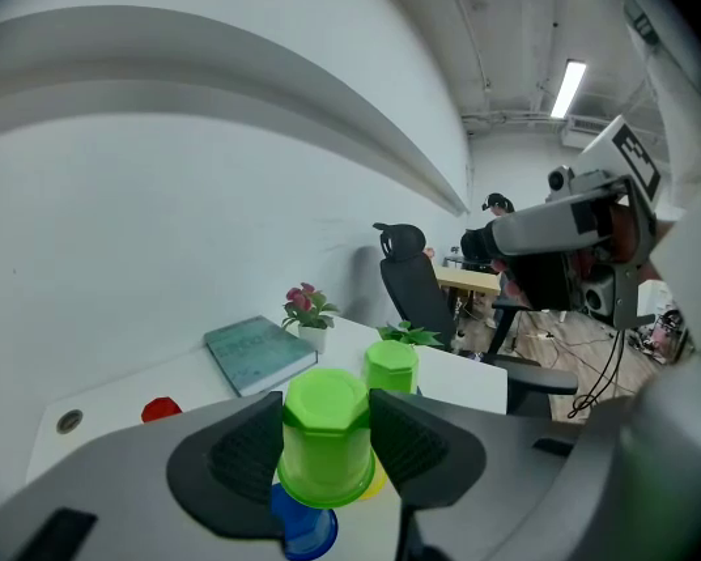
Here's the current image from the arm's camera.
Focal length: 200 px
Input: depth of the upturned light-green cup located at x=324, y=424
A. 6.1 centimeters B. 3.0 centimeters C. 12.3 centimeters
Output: A
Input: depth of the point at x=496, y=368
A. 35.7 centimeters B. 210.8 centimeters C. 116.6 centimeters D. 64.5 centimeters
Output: A
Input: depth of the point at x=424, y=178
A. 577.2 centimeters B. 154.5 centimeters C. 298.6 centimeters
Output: B
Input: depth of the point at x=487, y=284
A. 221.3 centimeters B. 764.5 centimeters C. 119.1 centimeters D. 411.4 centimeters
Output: C
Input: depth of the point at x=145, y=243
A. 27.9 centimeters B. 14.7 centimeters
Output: A
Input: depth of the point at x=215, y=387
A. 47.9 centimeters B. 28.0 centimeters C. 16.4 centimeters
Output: B
